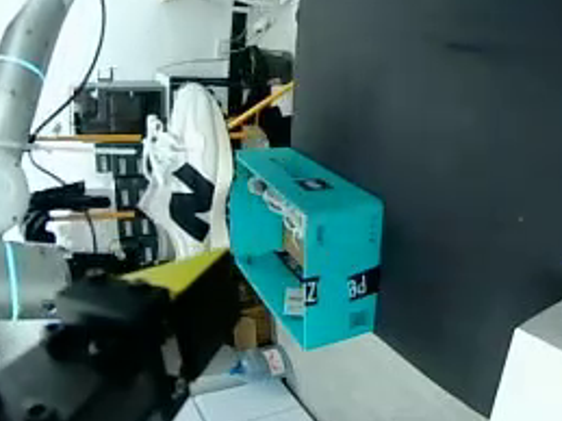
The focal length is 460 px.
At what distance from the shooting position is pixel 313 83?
978 millimetres

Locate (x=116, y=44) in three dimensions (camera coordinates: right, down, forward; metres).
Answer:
(-1.299, -1.147, 3.146)

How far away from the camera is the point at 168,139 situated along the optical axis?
0.63m

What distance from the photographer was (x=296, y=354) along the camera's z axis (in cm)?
335.8

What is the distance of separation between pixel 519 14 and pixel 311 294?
55.8 cm

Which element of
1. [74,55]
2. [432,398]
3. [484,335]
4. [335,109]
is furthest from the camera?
[74,55]

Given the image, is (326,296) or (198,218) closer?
(198,218)

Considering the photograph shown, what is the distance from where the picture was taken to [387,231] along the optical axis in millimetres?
804

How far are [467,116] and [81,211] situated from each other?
9.062 feet

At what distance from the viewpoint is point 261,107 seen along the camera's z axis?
279.9 cm

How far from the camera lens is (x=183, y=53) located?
3373 millimetres

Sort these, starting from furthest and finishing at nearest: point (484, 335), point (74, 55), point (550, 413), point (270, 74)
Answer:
point (74, 55)
point (270, 74)
point (484, 335)
point (550, 413)

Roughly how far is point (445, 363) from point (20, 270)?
0.64 m

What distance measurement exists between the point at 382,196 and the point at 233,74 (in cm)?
304.6

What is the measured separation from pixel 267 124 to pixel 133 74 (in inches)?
46.14

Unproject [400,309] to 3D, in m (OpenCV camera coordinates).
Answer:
(0.207, 0.186, 0.807)

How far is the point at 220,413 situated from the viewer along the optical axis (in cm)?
329.3

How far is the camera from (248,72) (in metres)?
2.89

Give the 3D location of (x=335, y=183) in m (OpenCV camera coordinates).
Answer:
(0.105, -0.053, 0.883)

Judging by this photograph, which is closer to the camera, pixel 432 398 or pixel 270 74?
pixel 432 398

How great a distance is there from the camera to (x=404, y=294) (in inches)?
31.06

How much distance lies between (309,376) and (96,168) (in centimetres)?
211.4

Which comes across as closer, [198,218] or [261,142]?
[198,218]
